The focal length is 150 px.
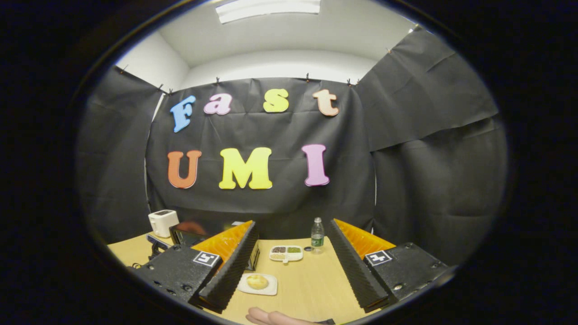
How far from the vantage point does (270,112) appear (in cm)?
104.7

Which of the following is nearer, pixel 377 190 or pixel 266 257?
pixel 266 257

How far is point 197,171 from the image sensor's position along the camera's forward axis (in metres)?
0.902

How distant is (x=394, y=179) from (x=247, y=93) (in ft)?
4.414

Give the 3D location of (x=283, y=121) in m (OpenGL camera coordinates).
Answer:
(-0.048, 0.379, -1.040)

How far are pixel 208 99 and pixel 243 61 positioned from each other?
2.593 ft

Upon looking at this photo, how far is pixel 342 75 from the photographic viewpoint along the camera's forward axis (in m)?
1.226

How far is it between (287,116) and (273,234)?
961mm

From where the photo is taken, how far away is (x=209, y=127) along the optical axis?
981 millimetres

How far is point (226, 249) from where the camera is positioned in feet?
0.280

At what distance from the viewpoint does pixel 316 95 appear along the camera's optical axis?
1104 millimetres

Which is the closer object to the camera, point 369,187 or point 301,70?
point 369,187

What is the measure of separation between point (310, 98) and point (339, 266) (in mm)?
1318

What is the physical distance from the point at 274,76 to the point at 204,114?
778 mm

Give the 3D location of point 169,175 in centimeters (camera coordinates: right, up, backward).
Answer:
(-98.1, -9.2, -87.0)

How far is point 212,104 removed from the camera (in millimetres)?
1018

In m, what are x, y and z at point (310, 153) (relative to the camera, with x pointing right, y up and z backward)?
(0.144, 0.096, -0.999)

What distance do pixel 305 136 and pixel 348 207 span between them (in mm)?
659

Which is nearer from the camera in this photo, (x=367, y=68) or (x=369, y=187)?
(x=369, y=187)

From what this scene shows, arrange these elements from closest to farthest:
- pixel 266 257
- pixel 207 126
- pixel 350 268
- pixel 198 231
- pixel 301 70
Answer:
pixel 350 268 → pixel 266 257 → pixel 198 231 → pixel 207 126 → pixel 301 70

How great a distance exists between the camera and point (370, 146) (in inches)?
39.43

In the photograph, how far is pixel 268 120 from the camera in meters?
1.030

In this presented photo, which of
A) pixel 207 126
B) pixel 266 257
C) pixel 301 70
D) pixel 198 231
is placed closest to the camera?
pixel 266 257
